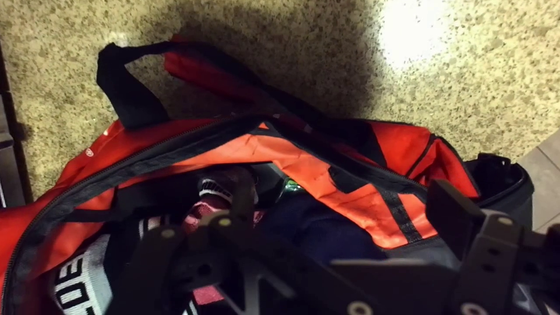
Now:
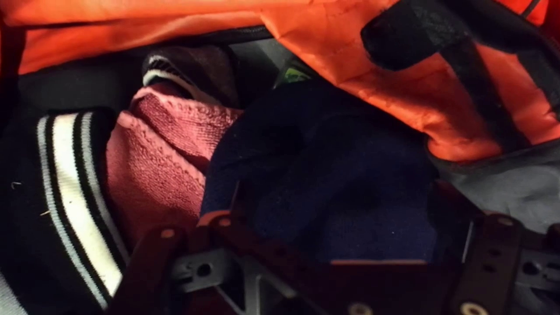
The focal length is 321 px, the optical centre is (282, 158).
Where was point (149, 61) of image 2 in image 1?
[203, 182]
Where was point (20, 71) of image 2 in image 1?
[119, 186]
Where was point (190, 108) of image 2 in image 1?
hidden
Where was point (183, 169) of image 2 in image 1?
hidden
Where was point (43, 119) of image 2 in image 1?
[141, 220]
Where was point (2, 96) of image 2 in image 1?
[112, 205]
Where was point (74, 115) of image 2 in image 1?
[159, 218]
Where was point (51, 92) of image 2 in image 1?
[138, 198]
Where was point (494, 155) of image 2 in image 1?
[404, 244]
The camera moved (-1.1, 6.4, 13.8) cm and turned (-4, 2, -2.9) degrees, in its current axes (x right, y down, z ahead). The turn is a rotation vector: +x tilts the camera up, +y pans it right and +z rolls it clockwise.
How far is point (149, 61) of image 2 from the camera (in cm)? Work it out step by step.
In image 1: (203, 182)
Lens distortion: small
Without the rotation = (203, 182) rotated by (4, -2, 2.9) degrees = (191, 155)
Parallax in y = 155 - 61 = 94 px
Pixels from centre = 155 - 158 = -3 px
Depth = (focal length * move down - pixels from centre * move ahead) / parallax = (321 * 6.4 - (-3) * 13.8) / 94 = (2054.4 - (-41.4)) / 94 = 2095.8 / 94 = 22.3 cm
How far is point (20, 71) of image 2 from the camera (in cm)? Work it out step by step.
In image 1: (119, 186)
Lens distortion: small
Without the rotation = (119, 186) rotated by (4, -2, 2.9) degrees = (104, 155)
Parallax in x = 104 - 20 = 84 px
Pixels from centre = 104 - 282 = -178 px
Depth = (focal length * move right - pixels from centre * move ahead) / parallax = (321 * (-1.1) - (-178) * 13.8) / 84 = (-353.1 - (-2456.4)) / 84 = 2103.3 / 84 = 25.0 cm
